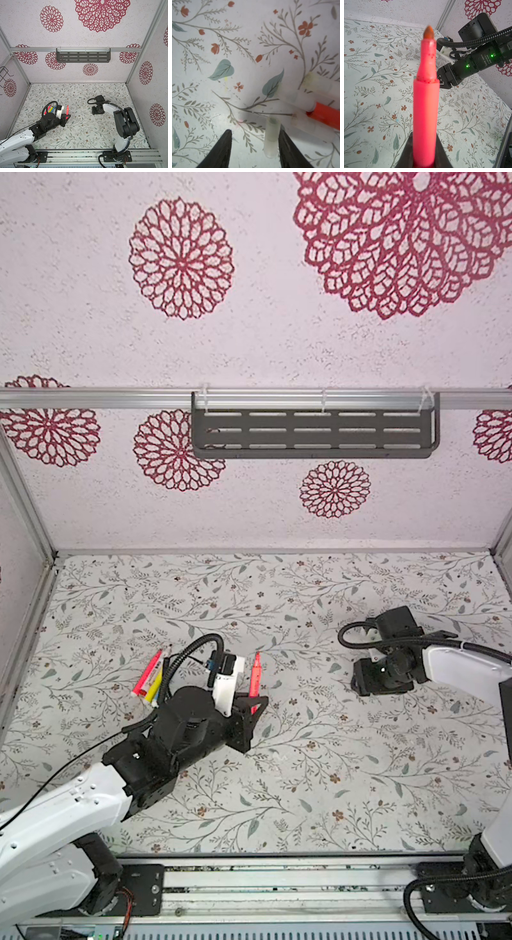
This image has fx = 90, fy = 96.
The spot at 426,120 and the spot at 500,135: how much farther off is the second one (cm)? Format: JSON

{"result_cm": 33.8}

The uncapped red pen near 426,101 and the spot at 472,124: how much farther off is the second one (cm)? Format: JSON

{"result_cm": 30.9}

The spot at 432,152 and the spot at 384,113: how much farther off is the second one (cm)? Format: JSON

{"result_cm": 18.4}

What depth does the camera see the spot at 458,154 at (cm)? Format: JSON

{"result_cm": 27.4}

Estimate the camera's range to the spot at 453,139. Answer in cm. Format: JSON

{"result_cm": 29.2}

